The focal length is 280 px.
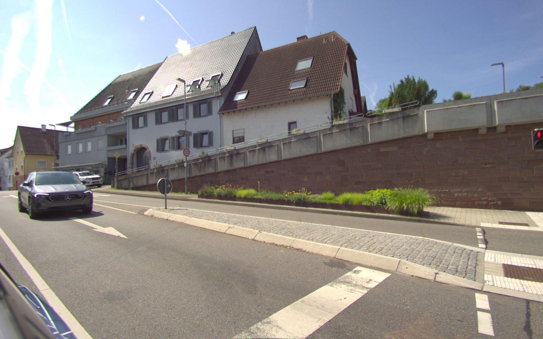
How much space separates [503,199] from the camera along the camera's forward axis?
38.2 ft

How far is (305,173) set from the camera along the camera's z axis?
16277 millimetres

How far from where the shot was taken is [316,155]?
52.3ft

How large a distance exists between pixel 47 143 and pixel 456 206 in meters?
58.1

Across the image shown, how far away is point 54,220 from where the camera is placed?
906 cm

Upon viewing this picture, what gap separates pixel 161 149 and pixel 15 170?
37.2 meters

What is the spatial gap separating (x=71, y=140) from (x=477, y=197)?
140 ft

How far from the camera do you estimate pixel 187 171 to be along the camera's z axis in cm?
2081

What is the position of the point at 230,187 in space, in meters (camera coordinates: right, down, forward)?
(-2.20, 1.07, 16.75)

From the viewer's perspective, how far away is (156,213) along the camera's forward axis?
948 centimetres

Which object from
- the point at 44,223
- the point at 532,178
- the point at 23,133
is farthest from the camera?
the point at 23,133

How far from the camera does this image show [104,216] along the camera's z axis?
375 inches

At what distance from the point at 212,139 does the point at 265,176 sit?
9.68 meters

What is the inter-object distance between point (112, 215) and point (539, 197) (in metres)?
16.1

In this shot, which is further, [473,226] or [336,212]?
[336,212]

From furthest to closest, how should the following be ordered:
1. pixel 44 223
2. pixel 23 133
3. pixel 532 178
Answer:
pixel 23 133
pixel 532 178
pixel 44 223

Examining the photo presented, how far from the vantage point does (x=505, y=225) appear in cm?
875

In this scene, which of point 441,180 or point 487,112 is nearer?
point 487,112

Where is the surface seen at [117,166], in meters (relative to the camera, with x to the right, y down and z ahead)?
(-18.19, -0.27, 34.25)

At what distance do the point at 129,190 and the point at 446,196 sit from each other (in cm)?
2312

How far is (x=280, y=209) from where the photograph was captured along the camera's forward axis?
13.0 meters

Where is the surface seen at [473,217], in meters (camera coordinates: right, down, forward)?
(7.40, 1.70, 10.14)
